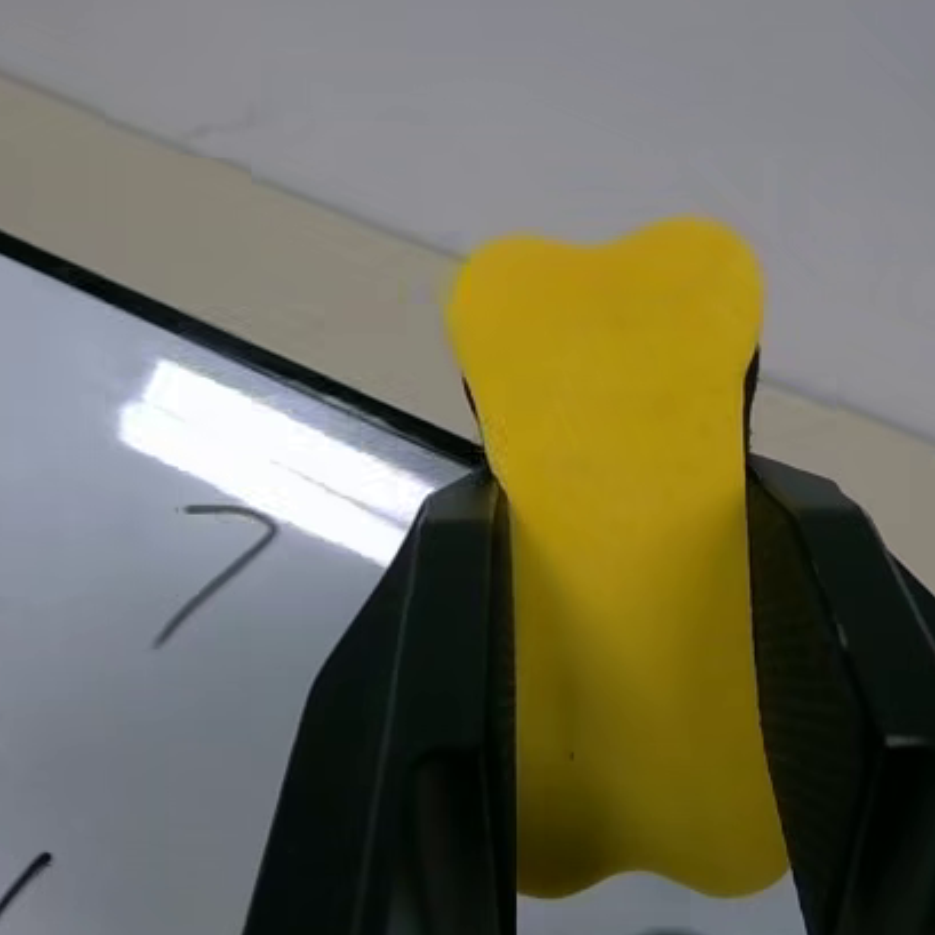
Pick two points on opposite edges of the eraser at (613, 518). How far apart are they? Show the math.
Physical size: about 6.6 cm
Edge pixels: (602, 242), (629, 872)
Size in the image = sqrt((629 - 602)^2 + (872 - 242)^2) = 631 px
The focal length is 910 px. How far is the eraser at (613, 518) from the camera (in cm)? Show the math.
Distance = focal length * physical size / size in the image = 910 * 6.6 / 631 = 9.5 cm
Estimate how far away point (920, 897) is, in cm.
6.2
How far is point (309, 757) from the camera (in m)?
0.06
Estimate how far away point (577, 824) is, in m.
0.09
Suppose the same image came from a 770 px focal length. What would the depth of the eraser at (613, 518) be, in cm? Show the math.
Distance = focal length * physical size / size in the image = 770 * 6.6 / 631 = 8.1 cm
